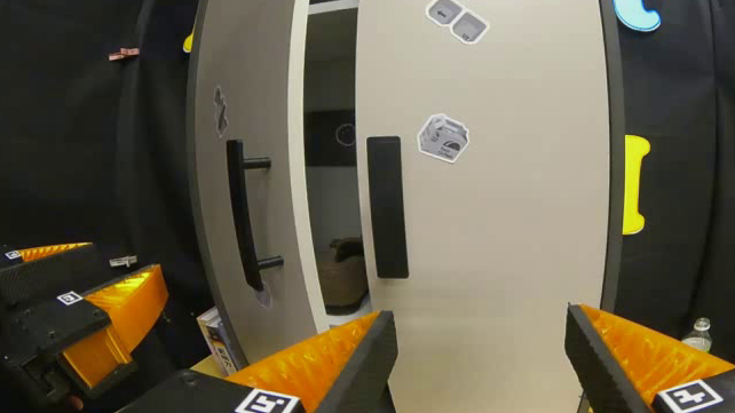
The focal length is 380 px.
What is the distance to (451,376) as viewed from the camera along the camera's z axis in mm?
411

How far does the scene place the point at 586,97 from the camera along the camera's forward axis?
0.960ft

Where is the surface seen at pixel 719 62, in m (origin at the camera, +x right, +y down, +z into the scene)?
(1.060, -0.478, 0.653)

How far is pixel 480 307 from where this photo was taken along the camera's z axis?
1.210 ft

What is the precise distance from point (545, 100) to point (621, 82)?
0.088 m

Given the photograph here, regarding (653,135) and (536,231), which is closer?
(536,231)

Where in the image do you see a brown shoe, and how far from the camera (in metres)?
(342, 277), 0.507 metres

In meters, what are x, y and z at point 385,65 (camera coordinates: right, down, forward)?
(0.012, -0.149, 0.323)

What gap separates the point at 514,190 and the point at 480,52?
0.508 ft

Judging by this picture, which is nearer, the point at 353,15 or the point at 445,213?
the point at 445,213

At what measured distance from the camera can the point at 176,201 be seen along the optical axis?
3.397 feet

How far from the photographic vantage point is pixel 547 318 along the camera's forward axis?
36.0 centimetres

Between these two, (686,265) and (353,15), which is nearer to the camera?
(353,15)

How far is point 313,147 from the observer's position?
2.432 ft

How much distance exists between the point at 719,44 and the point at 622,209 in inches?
40.41

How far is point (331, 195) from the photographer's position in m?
0.754

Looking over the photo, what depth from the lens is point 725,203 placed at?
2.381ft

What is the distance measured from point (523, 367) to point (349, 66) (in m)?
0.660
